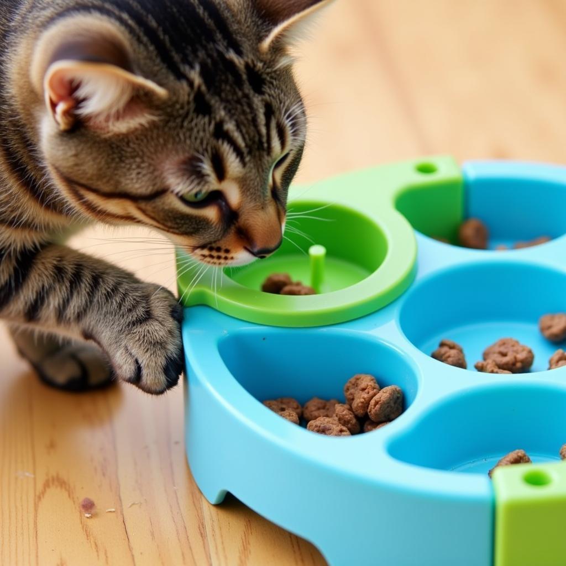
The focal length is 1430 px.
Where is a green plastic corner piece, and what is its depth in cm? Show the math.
Location: (349, 245)
Opposite edges: (188, 306), (462, 184)
Size in pixels = sqrt((462 - 188)^2 + (306 - 184)^2) = 300 px
Physical size ≈ 12.4 cm
Depth = focal length * physical size / size in pixels = 1430 * 12.4 / 300 = 59.1 cm
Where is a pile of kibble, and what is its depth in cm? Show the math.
Location: (347, 414)
Opposite edges: (266, 406), (402, 402)
Size in pixels = sqrt((402 - 266)^2 + (406 - 402)^2) = 136 px
Physical size ≈ 4.9 cm
Depth = focal length * physical size / size in pixels = 1430 * 4.9 / 136 = 51.5 cm
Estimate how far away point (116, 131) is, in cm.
48.3
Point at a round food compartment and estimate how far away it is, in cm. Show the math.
Location: (313, 362)
Opposite edges: (221, 357), (415, 370)
Size in pixels = sqrt((415 - 221)^2 + (370 - 357)^2) = 194 px
Physical size ≈ 7.3 cm
Depth = focal length * physical size / size in pixels = 1430 * 7.3 / 194 = 53.8 cm
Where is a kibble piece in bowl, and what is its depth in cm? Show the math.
Location: (510, 355)
Opposite edges: (485, 349), (533, 361)
Size in pixels = sqrt((533 - 485)^2 + (361 - 349)^2) = 49 px
Physical size ≈ 1.9 cm
Depth = focal length * physical size / size in pixels = 1430 * 1.9 / 49 = 55.4 cm
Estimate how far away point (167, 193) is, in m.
0.492
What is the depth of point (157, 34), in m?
0.486
